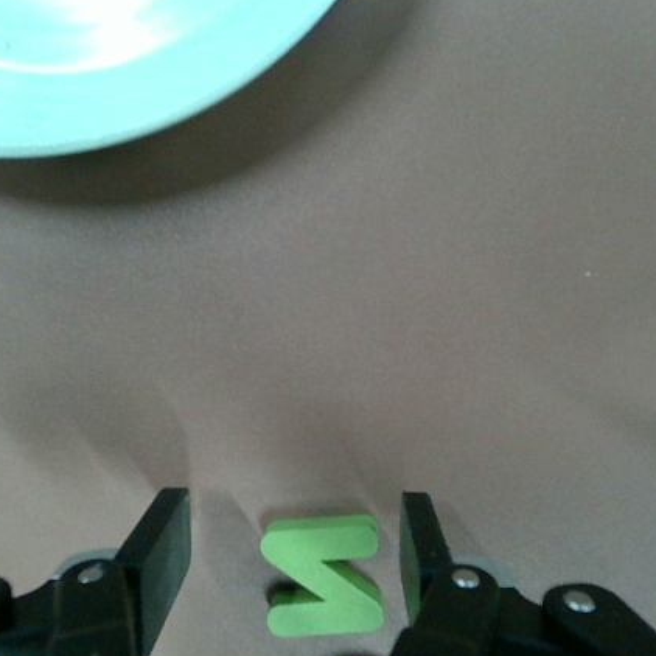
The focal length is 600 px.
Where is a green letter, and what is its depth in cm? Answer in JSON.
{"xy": [322, 575], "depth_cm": 16.2}
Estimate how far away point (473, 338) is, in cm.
16.6
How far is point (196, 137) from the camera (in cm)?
16.6
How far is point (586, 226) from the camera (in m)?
0.164
